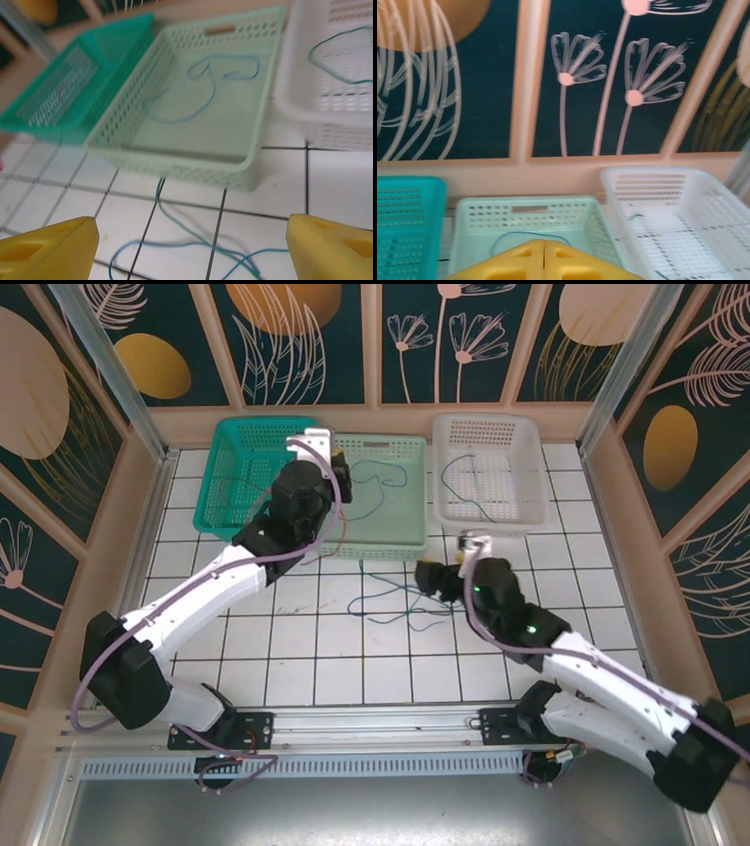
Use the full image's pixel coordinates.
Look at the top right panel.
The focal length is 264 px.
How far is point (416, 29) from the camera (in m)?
0.37
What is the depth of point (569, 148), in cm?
54.5
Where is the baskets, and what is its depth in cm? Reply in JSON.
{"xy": [528, 203], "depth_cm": 47.9}
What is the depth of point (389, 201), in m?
0.46
